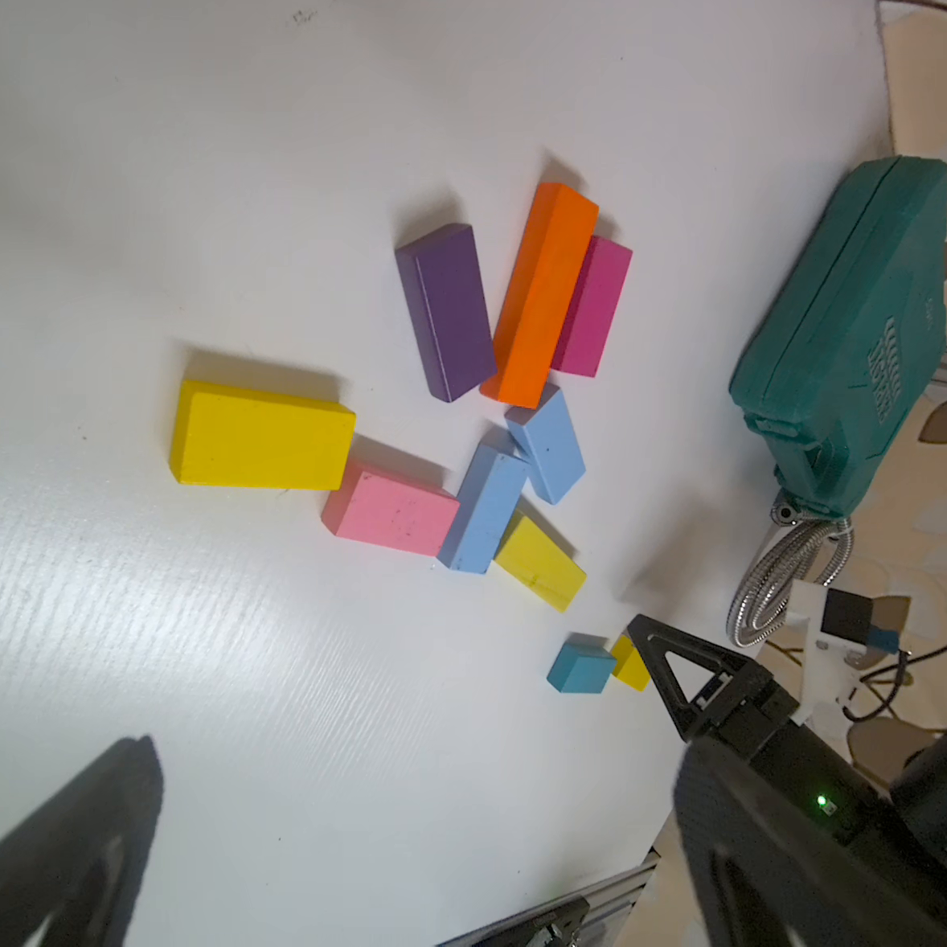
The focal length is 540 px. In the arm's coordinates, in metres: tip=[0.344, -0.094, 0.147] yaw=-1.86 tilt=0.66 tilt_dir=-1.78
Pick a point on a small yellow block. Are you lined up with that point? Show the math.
Small yellow block: at (252, 439)
Going straight down, the gripper lands at: (193, 487)
Error right in the image ≈ 0.018 m
Error up in the image ≈ 0.018 m
Image right, in the arm's axes = (cos(yaw), sin(yaw)) = (cos(-1.86), sin(-1.86)) = (-0.285, -0.958)
Image up, in the arm's axes = (-sin(yaw), cos(yaw)) = (0.958, -0.285)
Move = error right × image right + error up × image up = 0.018 × (-0.285, -0.958) + 0.018 × (0.958, -0.285) = (0.012, -0.022) m
Target = tip + move = (0.344, -0.094) + (0.012, -0.022) = (0.356, -0.116) m
Distance to move = √(0.012² + (-0.022)²) = 0.025 m
Lined up (within 0.02 m)? 0.025 ≥ 0.02, so no
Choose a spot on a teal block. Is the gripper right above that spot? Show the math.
Teal block: at (584, 663)
Going straight down, the gripper lands at: (193, 487)
Error right in the image ≈ 0.229 m
Error up in the image ≈ -0.192 m
Image right, in the arm's axes = (cos(yaw), sin(yaw)) = (cos(-1.86), sin(-1.86)) = (-0.285, -0.958)
Image up, in the arm's axes = (-sin(yaw), cos(yaw)) = (0.958, -0.285)
Move = error right × image right + error up × image up = 0.229 × (-0.285, -0.958) + (-0.192) × (0.958, -0.285) = (-0.249, -0.165) m
Target = tip + move = (0.344, -0.094) + (-0.249, -0.165) = (0.095, -0.259) m
Distance to move = √((-0.249)² + (-0.165)²) = 0.299 m
Lined up (within 0.02 m)? 0.299 ≥ 0.02, so no
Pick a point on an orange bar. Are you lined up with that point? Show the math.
Orange bar: at (562, 218)
Going straight down, the gripper lands at: (193, 487)
Error right in the image ≈ 0.160 m
Error up in the image ≈ 0.081 m
Image right, in the arm's axes = (cos(yaw), sin(yaw)) = (cos(-1.86), sin(-1.86)) = (-0.285, -0.958)
Image up, in the arm's axes = (-sin(yaw), cos(yaw)) = (0.958, -0.285)
Move = error right × image right + error up × image up = 0.160 × (-0.285, -0.958) + 0.081 × (0.958, -0.285) = (0.032, -0.176) m
Target = tip + move = (0.344, -0.094) + (0.032, -0.176) = (0.376, -0.270) m
Distance to move = √(0.032² + (-0.176)²) = 0.179 m
Lined up (within 0.02 m)? 0.179 ≥ 0.02, so no
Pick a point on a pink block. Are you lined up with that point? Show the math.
Pink block: at (589, 318)
Going straight down, the gripper lands at: (193, 487)
Error right in the image ≈ 0.186 m
Error up in the image ≈ 0.039 m
Image right, in the arm's axes = (cos(yaw), sin(yaw)) = (cos(-1.86), sin(-1.86)) = (-0.285, -0.958)
Image up, in the arm's axes = (-sin(yaw), cos(yaw)) = (0.958, -0.285)
Move = error right × image right + error up × image up = 0.186 × (-0.285, -0.958) + 0.039 × (0.958, -0.285) = (-0.016, -0.189) m
Target = tip + move = (0.344, -0.094) + (-0.016, -0.189) = (0.328, -0.283) m
Distance to move = √((-0.016)² + (-0.189)²) = 0.190 m
Lined up (within 0.02 m)? 0.190 ≥ 0.02, so no
